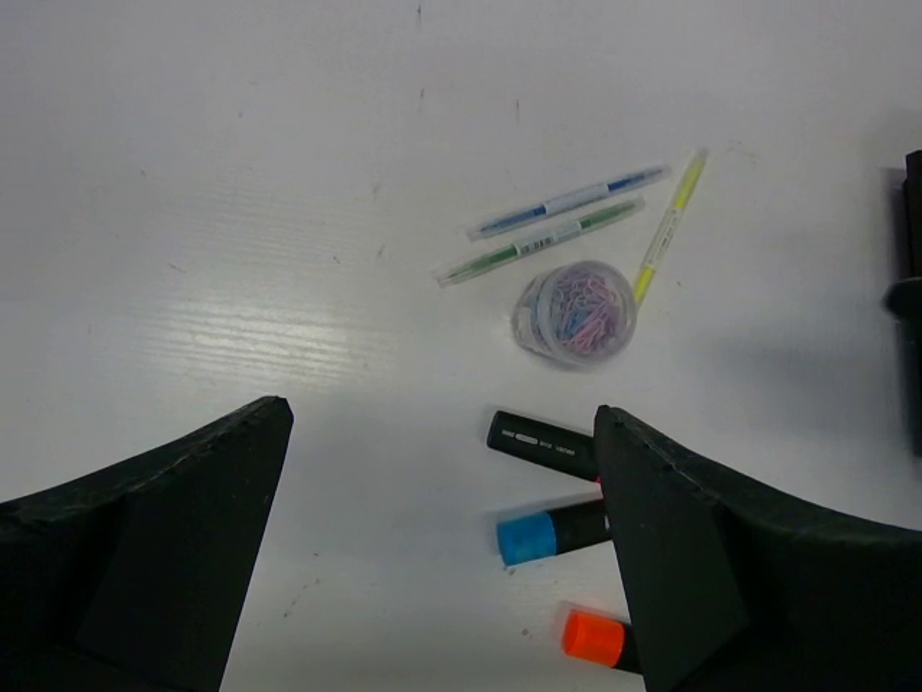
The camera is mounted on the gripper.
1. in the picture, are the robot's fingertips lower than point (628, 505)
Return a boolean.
False.
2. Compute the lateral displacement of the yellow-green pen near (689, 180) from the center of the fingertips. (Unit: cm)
Seen from the wrist camera, the yellow-green pen near (689, 180) is offset from the fingertips by 16.5 centimetres right.
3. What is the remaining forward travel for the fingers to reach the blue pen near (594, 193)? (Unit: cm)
The along-axis distance from the fingertips to the blue pen near (594, 193) works out to 24.3 centimetres.
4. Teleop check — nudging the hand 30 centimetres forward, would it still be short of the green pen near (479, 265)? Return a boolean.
False
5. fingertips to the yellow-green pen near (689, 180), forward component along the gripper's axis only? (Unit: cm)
Looking down the gripper's axis, the fingertips are behind the yellow-green pen near (689, 180) by 26.6 centimetres.
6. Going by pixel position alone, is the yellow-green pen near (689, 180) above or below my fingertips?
The yellow-green pen near (689, 180) appears above the fingertips in the image.
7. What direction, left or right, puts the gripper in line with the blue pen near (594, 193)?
To bring the tool in line with the blue pen near (594, 193), nudge it right.
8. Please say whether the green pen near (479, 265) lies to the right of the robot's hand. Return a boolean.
True
